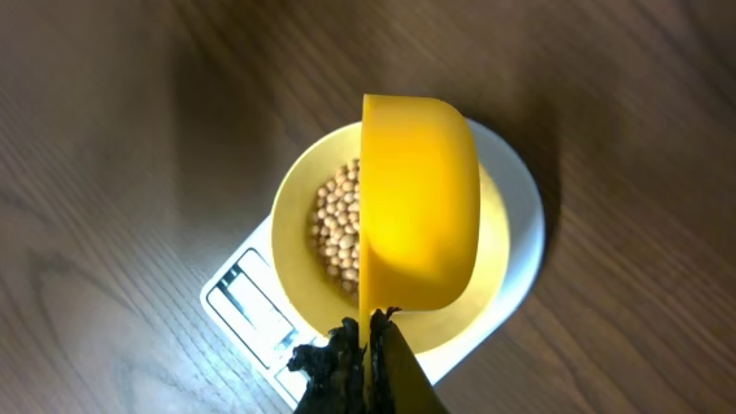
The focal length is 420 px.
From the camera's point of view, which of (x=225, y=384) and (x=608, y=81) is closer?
(x=608, y=81)

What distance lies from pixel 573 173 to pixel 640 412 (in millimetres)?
157

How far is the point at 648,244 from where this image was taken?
0.887 feet

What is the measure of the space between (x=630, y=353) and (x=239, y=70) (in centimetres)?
32.6

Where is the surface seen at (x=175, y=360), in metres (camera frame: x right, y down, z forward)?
(-0.145, 0.115, 0.310)

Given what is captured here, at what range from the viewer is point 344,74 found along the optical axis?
296mm

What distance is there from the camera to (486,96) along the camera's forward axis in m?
0.284

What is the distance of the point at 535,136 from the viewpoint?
0.280 meters

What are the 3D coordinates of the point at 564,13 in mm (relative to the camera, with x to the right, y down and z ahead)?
(128, -127, 279)

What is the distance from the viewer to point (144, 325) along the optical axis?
313mm

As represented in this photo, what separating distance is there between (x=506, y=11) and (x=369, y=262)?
0.252 m

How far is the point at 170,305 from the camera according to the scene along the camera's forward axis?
0.311 m

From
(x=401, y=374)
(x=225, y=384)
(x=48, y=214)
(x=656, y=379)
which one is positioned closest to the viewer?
(x=401, y=374)

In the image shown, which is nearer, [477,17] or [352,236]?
[352,236]

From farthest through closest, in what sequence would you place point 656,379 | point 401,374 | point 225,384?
point 225,384 → point 656,379 → point 401,374

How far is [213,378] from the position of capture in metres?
0.306

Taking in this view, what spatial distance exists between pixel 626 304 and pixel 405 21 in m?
0.236

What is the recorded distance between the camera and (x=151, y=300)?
1.025 feet

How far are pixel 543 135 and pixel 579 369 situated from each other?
0.502ft

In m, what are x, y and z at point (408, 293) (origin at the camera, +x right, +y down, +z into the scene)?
(0.010, 0.021, 0.102)

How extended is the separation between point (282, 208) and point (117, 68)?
209 millimetres

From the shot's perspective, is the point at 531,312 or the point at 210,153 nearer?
the point at 531,312

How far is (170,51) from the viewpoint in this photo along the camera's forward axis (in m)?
0.313
